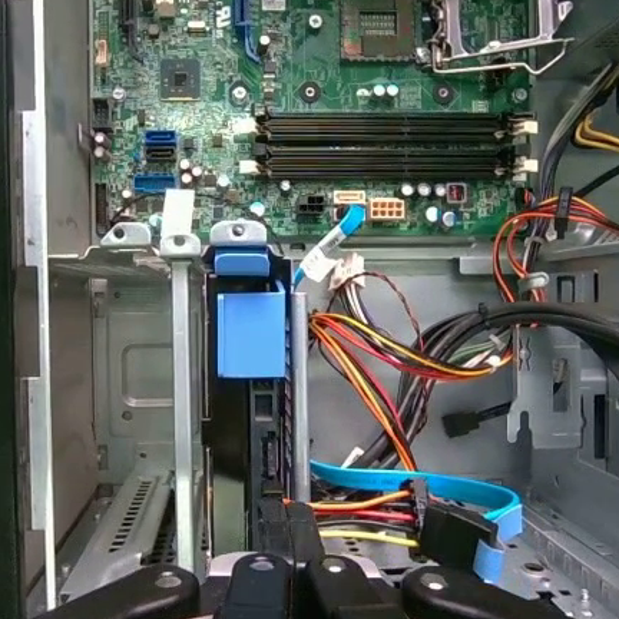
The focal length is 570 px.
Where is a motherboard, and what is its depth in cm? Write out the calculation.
Location: (267, 86)
Endpoints: (93, 98), (528, 98)
Apparent span = 528 - 93 = 435 px
Physical span: about 24.3 cm
Depth = focal length * physical span / apparent span = 570 * 24.3 / 435 = 31.8 cm
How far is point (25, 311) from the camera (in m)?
0.163
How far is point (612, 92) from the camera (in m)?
0.331
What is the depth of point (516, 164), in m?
0.307
